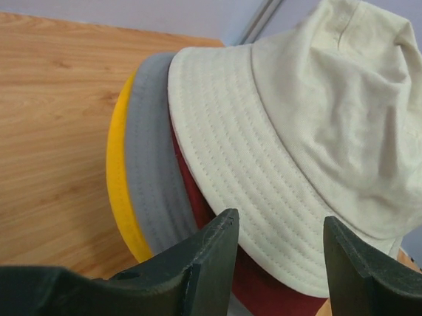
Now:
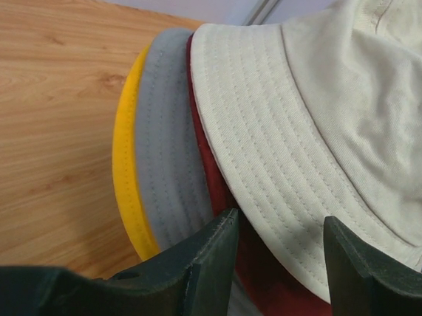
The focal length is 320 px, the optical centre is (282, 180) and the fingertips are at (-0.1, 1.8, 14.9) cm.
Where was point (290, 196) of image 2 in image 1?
[255, 197]
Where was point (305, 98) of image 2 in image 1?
[268, 111]
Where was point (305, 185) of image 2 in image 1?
[269, 187]
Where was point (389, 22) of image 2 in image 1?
[350, 37]
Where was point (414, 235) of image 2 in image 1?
[374, 229]
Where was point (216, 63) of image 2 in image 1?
[190, 84]
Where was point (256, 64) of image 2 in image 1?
[225, 83]
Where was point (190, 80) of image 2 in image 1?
[167, 101]
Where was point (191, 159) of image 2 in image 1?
[174, 167]
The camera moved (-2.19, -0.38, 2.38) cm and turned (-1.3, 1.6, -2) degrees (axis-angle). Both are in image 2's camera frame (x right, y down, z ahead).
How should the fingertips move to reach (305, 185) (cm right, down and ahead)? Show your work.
Same point in image 1: (269, 187)
Lens distortion: small
Without the rotation = (269, 187) rotated by (1.3, -1.6, 2) degrees = (260, 179)
Parallax in x = 260 − 305 = -45 px
Pixels from centre = 260 − 282 = -22 px
Depth = (focal length × move right − pixels from centre × move ahead) ÷ parallax = (320 × (-2.19) − (-22) × 2.38) ÷ (-45) = (-700.8 − (-52.36)) ÷ (-45) = -648.44 ÷ (-45) = 14.4 cm
Right of the camera = (x − centre x) × depth ÷ focal length = (305 − 282) × 14.4 ÷ 320 = 1.0 cm
Down from the camera = (y − centre y) × depth ÷ focal length = (185 − 180) × 14.4 ÷ 320 = 0.2 cm
Offset = (right, down, depth) − fingertips = (1.0, 0.2, 14.4) − (-0.1, 1.8, 14.9) = (1.1, -1.6, -0.5) cm
Between the fingers? maybe
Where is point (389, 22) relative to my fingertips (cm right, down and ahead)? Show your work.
Same point in image 1: (350, 37)
Lens distortion: small
Without the rotation = (350, 37) rotated by (1.3, -1.6, 2) degrees = (346, 31)
Parallax in x = 346 − 389 = -43 px
Pixels from centre = 346 − 282 = 64 px
Depth = (focal length × move right − pixels from centre × move ahead) ÷ parallax = (320 × (-2.19) − 64 × 2.38) ÷ (-43) = (-700.8 − 152.32) ÷ (-43) = -853.12 ÷ (-43) = 19.8 cm
Right of the camera = (x − centre x) × depth ÷ focal length = (389 − 282) × 19.8 ÷ 320 = 6.6 cm
Down from the camera = (y − centre y) × depth ÷ focal length = (22 − 180) × 19.8 ÷ 320 = -9.8 cm
Offset = (right, down, depth) − fingertips = (6.6, -9.8, 19.8) − (-0.1, 1.8, 14.9) = (6.7, -11.6, 4.9) cm
Between the fingers? no
